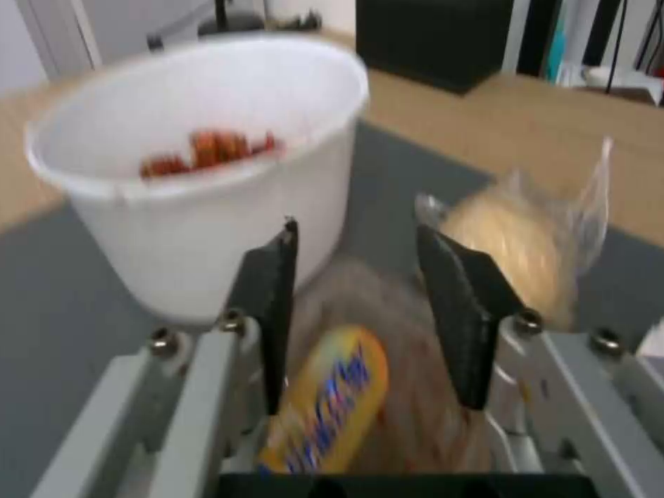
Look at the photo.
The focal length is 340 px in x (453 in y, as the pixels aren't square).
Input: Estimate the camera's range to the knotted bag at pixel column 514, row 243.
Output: ~19.3 cm
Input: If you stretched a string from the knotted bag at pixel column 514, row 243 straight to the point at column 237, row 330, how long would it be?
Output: ~17.0 cm
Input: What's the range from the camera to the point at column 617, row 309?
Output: ~22.3 cm
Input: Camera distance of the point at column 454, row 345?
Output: ~10.0 cm
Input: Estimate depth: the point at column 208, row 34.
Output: ~74.3 cm
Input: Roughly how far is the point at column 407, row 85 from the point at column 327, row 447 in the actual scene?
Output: ~46.2 cm
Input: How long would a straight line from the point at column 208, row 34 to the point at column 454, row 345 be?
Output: ~80.2 cm
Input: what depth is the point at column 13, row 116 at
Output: ~56.2 cm
